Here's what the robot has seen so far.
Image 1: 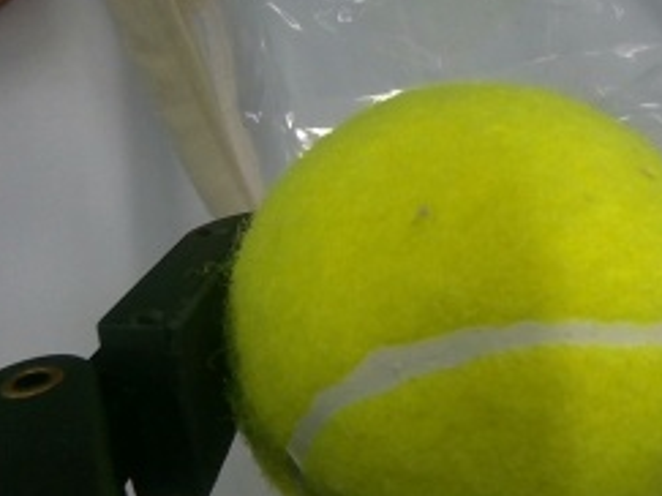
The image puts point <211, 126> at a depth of 11.9 centimetres.
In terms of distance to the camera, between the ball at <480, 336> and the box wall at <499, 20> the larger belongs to the box wall.
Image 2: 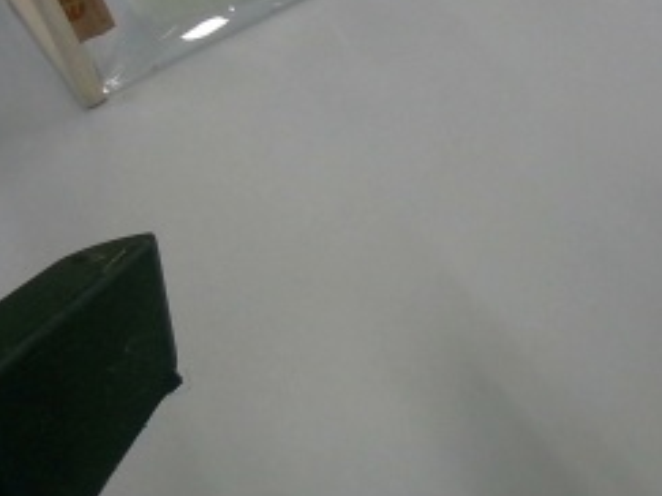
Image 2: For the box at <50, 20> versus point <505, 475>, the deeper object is the box at <50, 20>.
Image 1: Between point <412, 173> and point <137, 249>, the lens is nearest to point <412, 173>.
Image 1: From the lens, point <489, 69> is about 27.4 centimetres away.
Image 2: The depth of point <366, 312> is 19.6 centimetres.
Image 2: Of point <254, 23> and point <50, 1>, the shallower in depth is point <50, 1>.
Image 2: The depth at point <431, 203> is 21.6 centimetres.
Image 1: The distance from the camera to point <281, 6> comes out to 31.0 centimetres.
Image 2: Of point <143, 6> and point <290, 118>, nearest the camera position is point <290, 118>.
